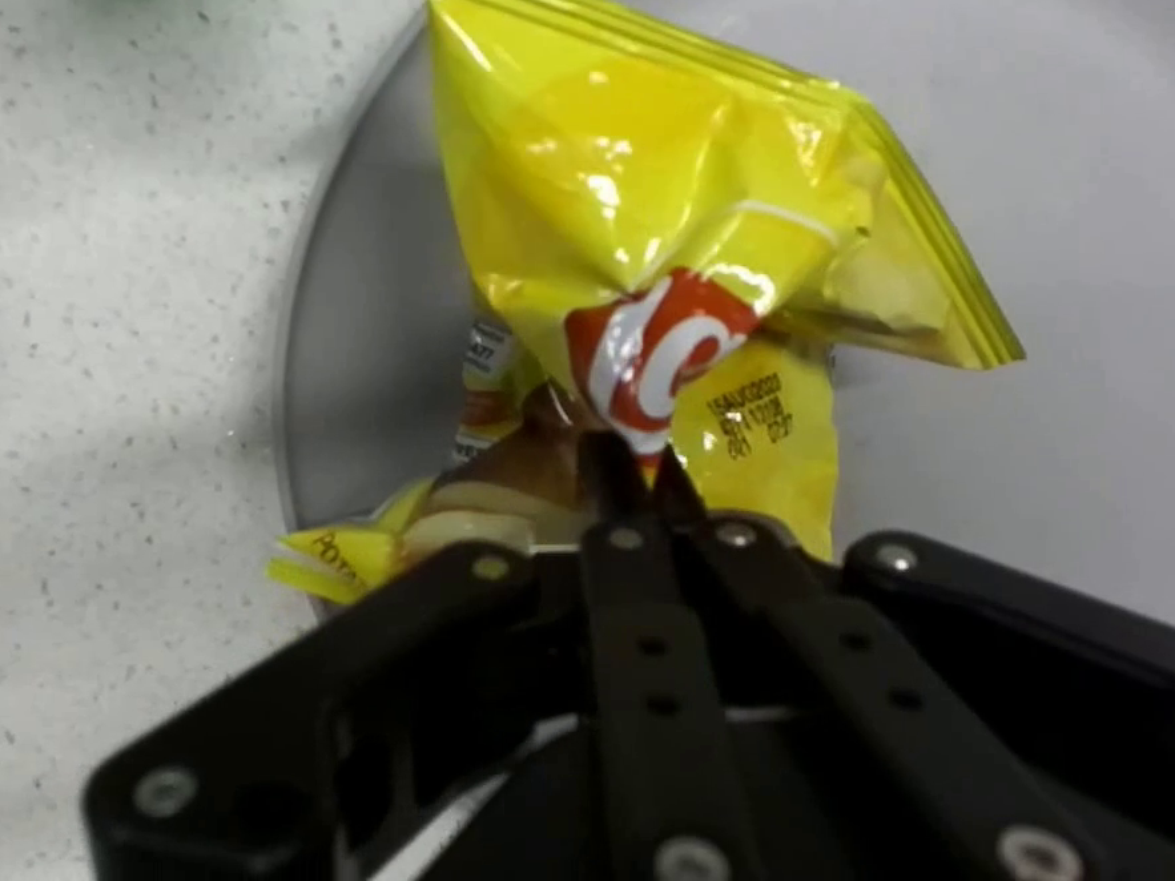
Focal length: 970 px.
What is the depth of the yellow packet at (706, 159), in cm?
15.7
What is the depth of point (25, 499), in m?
0.241
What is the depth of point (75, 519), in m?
0.242
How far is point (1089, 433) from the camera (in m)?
0.230
